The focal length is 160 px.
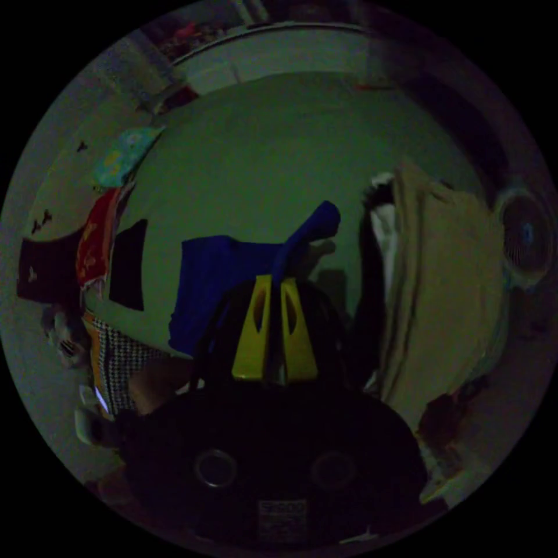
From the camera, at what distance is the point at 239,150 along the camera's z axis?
1.515ft

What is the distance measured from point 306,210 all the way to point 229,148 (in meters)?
0.43

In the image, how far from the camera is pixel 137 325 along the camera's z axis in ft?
1.60

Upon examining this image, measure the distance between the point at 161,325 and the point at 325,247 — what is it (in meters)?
0.56

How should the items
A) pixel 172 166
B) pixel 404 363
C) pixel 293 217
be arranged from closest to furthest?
pixel 404 363 → pixel 293 217 → pixel 172 166

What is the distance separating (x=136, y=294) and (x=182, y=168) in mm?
549

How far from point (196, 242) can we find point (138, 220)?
17.28 inches

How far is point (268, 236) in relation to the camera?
1.292ft

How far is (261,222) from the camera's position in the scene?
40.3 centimetres

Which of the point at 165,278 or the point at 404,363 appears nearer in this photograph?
the point at 404,363

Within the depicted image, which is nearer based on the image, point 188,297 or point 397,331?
point 397,331

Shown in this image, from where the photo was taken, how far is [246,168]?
44.0 centimetres

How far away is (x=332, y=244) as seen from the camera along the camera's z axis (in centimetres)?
35.9

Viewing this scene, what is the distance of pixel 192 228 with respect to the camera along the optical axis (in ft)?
1.48

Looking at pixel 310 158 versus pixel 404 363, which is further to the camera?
pixel 310 158

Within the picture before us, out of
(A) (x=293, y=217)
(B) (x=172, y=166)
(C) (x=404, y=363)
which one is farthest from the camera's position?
(B) (x=172, y=166)

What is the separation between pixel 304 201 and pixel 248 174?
8.40 inches

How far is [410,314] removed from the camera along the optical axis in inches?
6.41

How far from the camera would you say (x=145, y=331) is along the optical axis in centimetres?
47.7

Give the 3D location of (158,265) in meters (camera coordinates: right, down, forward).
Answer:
(-0.421, -0.066, 0.471)

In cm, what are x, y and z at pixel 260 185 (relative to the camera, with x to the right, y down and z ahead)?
(-5.7, -28.7, 41.9)

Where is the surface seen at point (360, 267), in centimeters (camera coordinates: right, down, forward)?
(17.9, -4.0, 33.9)

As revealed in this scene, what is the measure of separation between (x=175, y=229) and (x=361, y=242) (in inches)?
22.23
